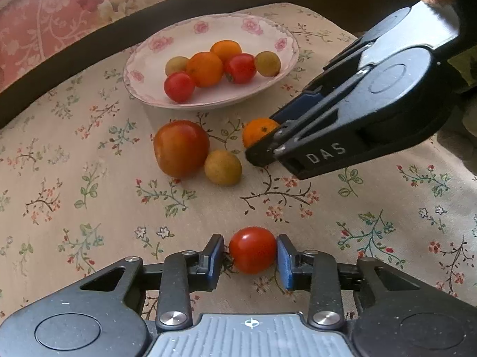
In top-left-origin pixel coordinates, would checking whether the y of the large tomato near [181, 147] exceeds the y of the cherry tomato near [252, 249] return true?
No

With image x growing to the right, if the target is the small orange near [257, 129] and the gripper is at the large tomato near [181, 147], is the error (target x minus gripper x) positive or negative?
Positive

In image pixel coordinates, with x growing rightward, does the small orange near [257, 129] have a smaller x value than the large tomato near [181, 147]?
No

